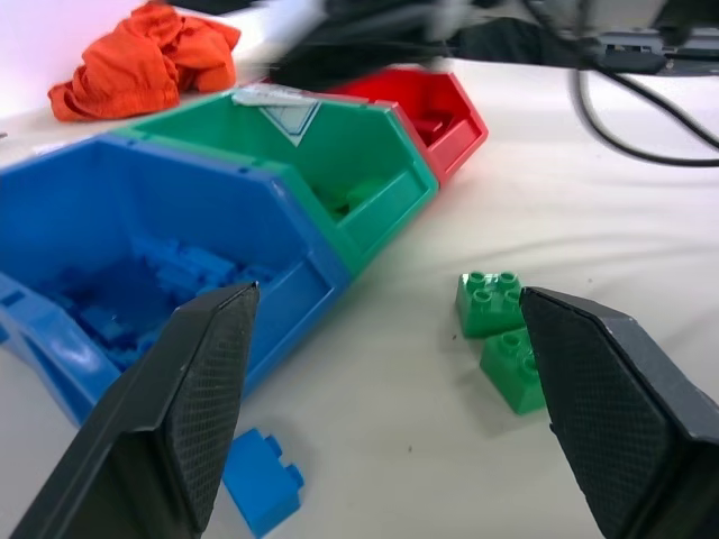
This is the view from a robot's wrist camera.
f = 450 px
### Distance of the spot at pixel (217, 447) from the lens? A rough figure will do.
approx. 74 millimetres

### Which is the more distant of the spot at pixel (182, 393) and the green bin at (371, 197)?
the green bin at (371, 197)

### Which of the spot at pixel (428, 25) and the spot at pixel (651, 418) is the camera farther from?
the spot at pixel (428, 25)

### Quick one: depth of the spot at pixel (465, 436)? A rough figure will do.
approx. 187 millimetres

### How far does the spot at pixel (252, 480) lie from the point of view of this shot? A rough figure will do.
approx. 155 millimetres

### What distance separates the spot at pixel (74, 380) from the camera? A rough figure will do.
approx. 140 millimetres

### how far is it the spot at pixel (428, 25) to the spot at pixel (465, 436)
A rough figure will do.
approx. 170 millimetres

